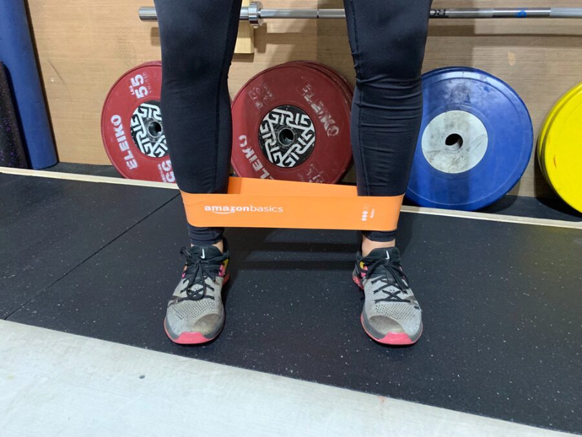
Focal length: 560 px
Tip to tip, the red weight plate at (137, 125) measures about 1.3 feet.
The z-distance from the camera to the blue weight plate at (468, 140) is 5.4 feet.
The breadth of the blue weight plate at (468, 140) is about 1.4 feet.
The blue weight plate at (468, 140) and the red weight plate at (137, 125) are 3.6 feet apart.
